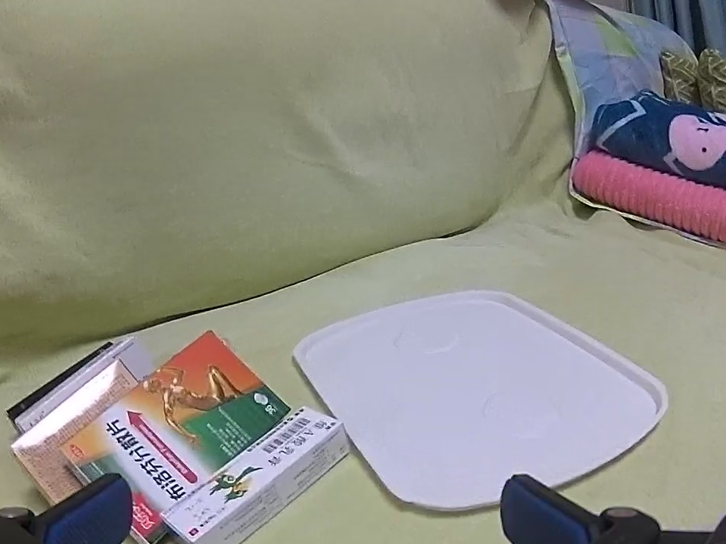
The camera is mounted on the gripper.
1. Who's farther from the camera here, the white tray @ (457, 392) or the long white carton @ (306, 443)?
It's the white tray.
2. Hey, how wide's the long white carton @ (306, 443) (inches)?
About 1.6in across.
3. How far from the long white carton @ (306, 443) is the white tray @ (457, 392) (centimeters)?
Roughly 12.8cm in a straight line.
